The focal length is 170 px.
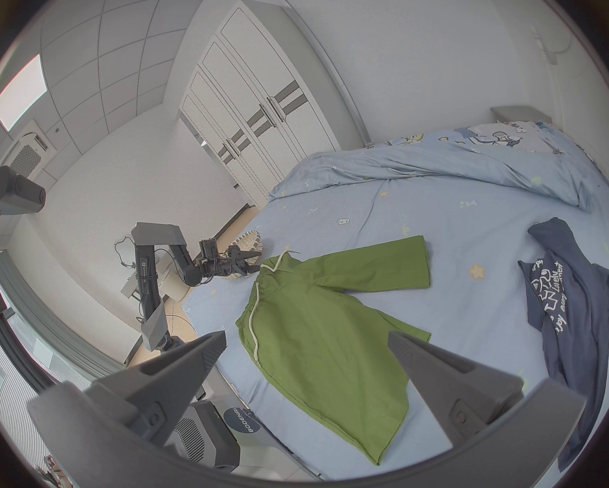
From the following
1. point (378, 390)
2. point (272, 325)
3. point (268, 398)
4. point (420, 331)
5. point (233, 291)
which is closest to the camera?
point (378, 390)

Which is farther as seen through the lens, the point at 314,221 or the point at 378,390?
the point at 314,221

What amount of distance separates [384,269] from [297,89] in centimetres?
136.1

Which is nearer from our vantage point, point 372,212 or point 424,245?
point 424,245

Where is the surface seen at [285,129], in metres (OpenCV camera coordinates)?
(-0.157, -0.973, 1.325)

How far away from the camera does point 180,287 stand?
2.170 metres

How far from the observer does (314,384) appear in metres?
0.279

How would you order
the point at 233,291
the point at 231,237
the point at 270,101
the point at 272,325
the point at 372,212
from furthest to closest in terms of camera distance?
the point at 231,237 > the point at 270,101 > the point at 233,291 > the point at 372,212 > the point at 272,325

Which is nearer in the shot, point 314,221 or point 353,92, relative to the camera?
point 314,221

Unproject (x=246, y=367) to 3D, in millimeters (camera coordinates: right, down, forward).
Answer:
(-149, 320, 377)

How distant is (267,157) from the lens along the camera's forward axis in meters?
1.660

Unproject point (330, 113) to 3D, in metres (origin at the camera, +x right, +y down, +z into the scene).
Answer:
(0.200, -1.001, 1.144)

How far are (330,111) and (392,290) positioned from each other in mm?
1390

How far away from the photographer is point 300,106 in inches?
43.82

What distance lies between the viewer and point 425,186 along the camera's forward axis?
521mm

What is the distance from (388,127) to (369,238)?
1458mm

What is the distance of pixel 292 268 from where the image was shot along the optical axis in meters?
0.479

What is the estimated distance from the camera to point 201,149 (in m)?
2.933

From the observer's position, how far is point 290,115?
1.202 meters

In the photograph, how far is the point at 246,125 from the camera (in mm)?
1444

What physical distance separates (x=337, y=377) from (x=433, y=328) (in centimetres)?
19.7

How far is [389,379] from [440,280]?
0.224 m

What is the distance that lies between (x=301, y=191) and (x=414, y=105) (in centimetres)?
124.2
